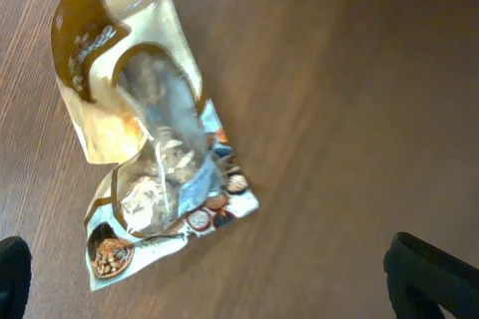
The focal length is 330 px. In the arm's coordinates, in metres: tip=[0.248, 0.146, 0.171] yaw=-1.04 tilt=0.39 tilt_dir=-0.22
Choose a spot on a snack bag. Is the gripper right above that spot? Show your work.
Snack bag: at (175, 192)
Going straight down, the gripper lands at: (169, 154)
Error right in the image ≈ 0.003 m
Error up in the image ≈ -0.027 m
Image right, in the arm's axes = (cos(yaw), sin(yaw)) = (cos(-1.04), sin(-1.04)) = (0.506, -0.862)
Image up, in the arm's axes = (-sin(yaw), cos(yaw)) = (0.862, 0.506)
Move = error right × image right + error up × image up = 0.003 × (0.506, -0.862) + (-0.027) × (0.862, 0.506) = (-0.022, -0.016) m
New position = tip + move = (0.248, 0.146) + (-0.022, -0.016) = (0.226, 0.130) m
Distance to move = √((-0.022)² + (-0.016)²) = 0.027 m
Lined up (within 0.02 m)? 0.027 ≥ 0.02, so no
